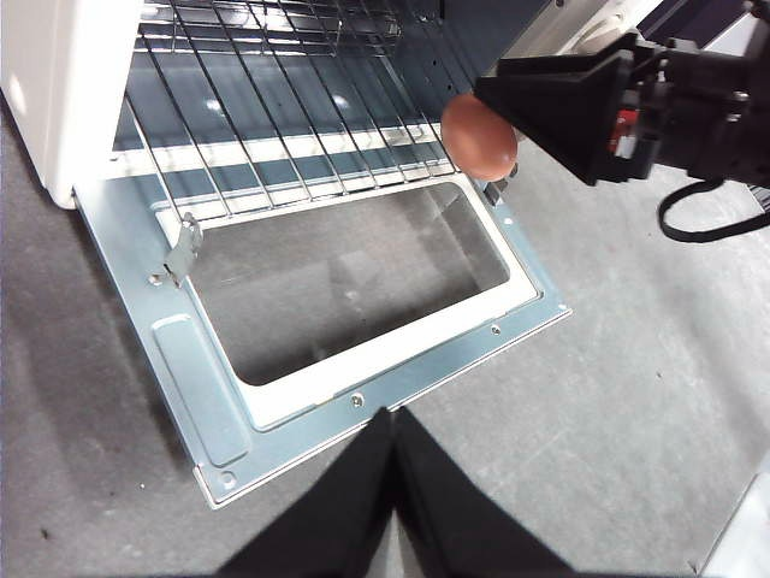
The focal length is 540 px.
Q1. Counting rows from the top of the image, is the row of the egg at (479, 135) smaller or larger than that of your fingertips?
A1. smaller

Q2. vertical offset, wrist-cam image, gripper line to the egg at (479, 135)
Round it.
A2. 4 cm up

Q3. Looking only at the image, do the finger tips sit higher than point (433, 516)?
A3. yes

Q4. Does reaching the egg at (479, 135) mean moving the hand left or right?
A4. right

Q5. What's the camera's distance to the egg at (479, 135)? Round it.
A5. 32 cm

